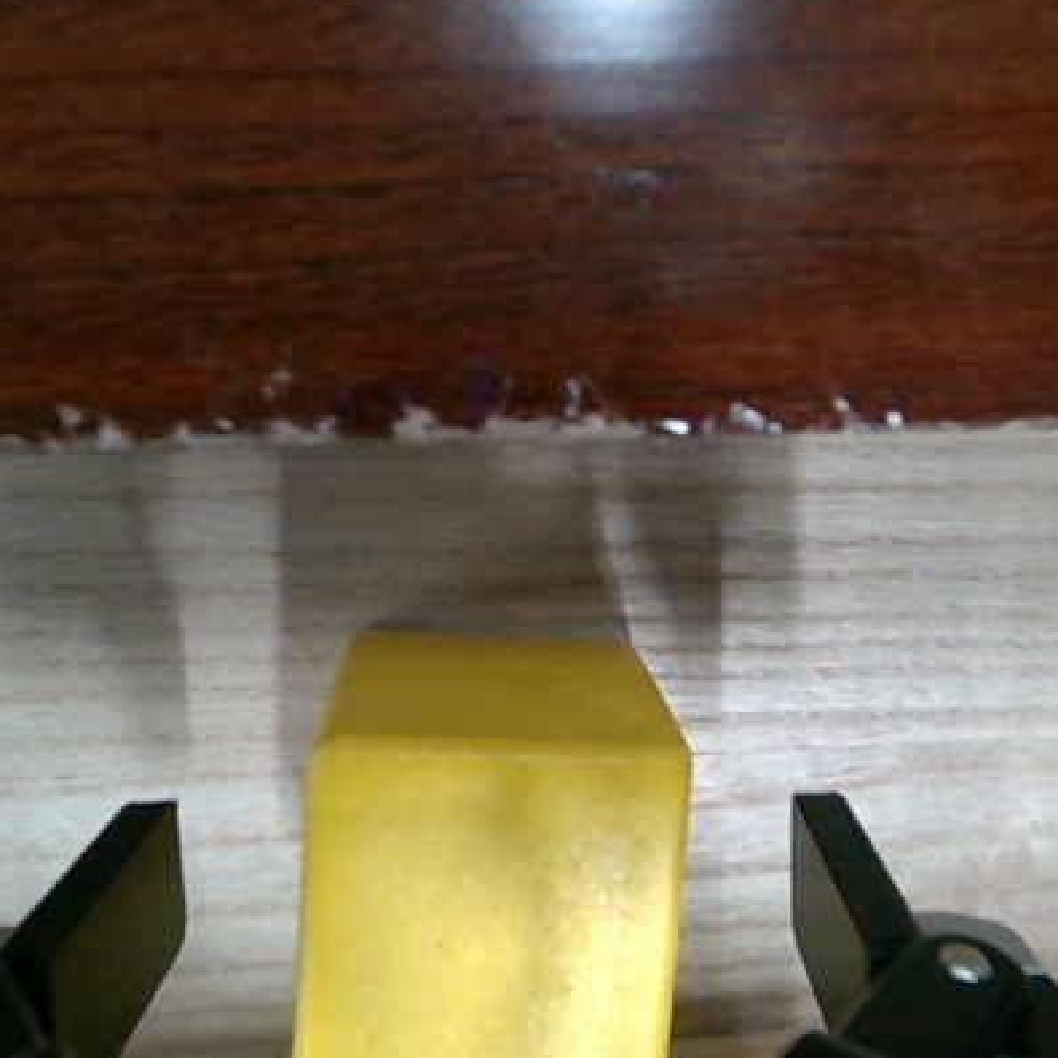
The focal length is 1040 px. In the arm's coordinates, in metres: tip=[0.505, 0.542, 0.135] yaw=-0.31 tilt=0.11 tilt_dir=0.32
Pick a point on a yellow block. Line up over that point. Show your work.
Yellow block: pixel (499, 780)
Going straight down, the gripper lands at: (487, 815)
Gap right in the picture ≈ 0.000 m
Gap up in the picture ≈ 0.019 m
Picture right, in the arm's axes = (cos(yaw), sin(yaw)) = (cos(-0.31), sin(-0.31)) = (0.952, -0.305)
Picture up, in the arm's axes = (-sin(yaw), cos(yaw)) = (0.305, 0.952)
Move = gap right × picture right + gap up × picture up = 0.000 × (0.952, -0.305) + 0.019 × (0.305, 0.952) = (0.006, 0.018) m
New position = tip + move = (0.505, 0.542) + (0.006, 0.018) = (0.511, 0.560) m
Distance to move = √(0.006² + 0.018²) = 0.019 m
Lined up to begin with (within 0.02 m)? 0.019 < 0.02, so yes
